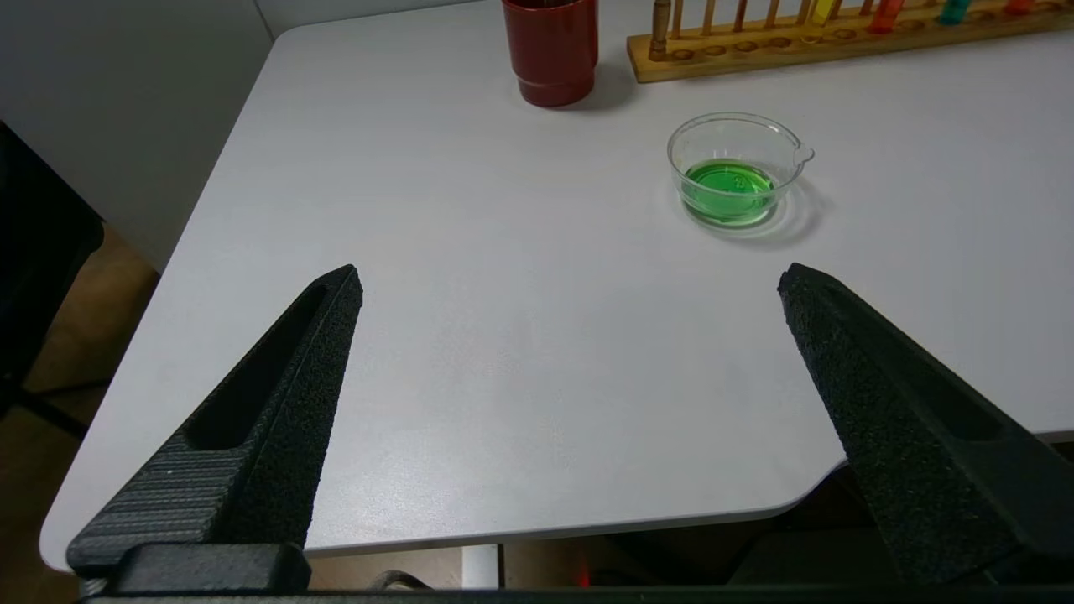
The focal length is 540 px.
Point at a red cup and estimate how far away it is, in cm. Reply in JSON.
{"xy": [550, 32], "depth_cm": 43.4}
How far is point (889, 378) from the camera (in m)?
0.086
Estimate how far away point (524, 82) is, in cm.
48.7
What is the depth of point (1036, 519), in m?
0.063
